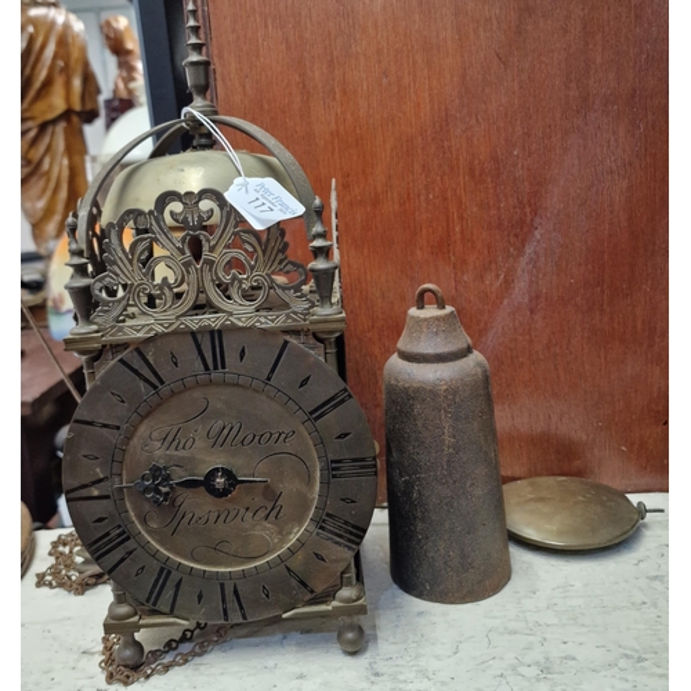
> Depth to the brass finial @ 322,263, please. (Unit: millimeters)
516 mm.
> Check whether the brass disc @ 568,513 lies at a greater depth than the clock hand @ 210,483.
Yes.
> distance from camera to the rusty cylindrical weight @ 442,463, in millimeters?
570 mm.
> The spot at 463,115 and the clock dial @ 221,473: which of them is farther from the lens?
The spot at 463,115.
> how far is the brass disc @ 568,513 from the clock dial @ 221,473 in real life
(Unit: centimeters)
23.5 cm.
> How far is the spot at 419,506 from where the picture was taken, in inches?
22.7 in.
